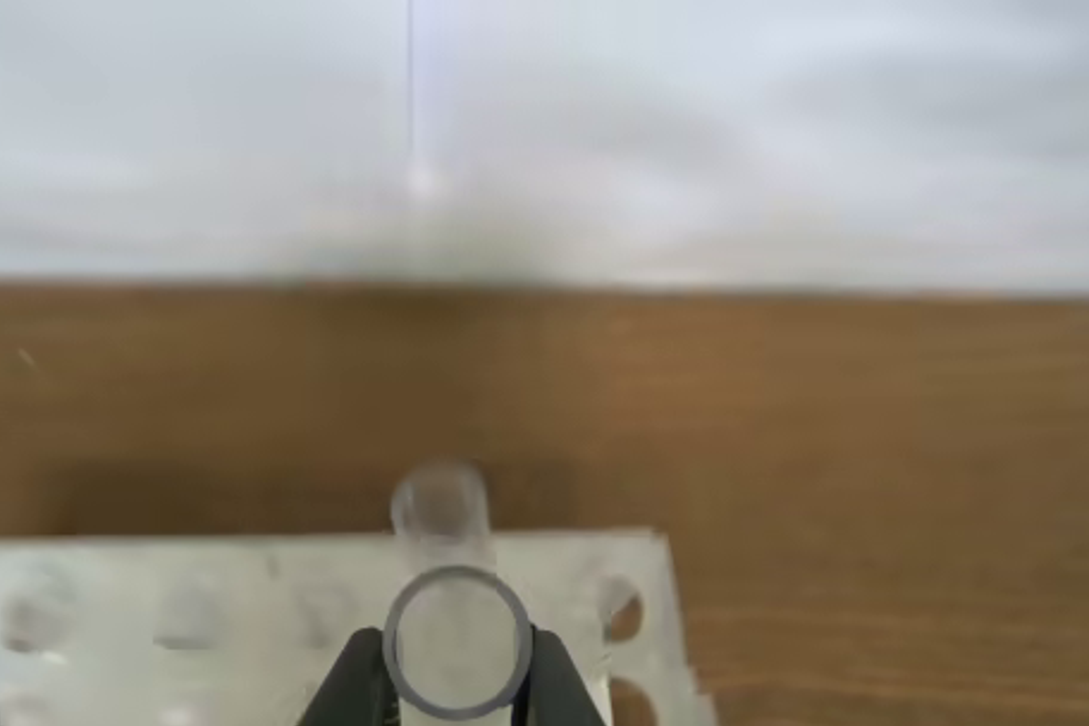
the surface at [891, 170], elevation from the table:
55 mm
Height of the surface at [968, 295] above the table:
0 mm
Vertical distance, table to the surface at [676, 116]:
73 mm
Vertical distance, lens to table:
247 mm
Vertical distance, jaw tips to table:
145 mm
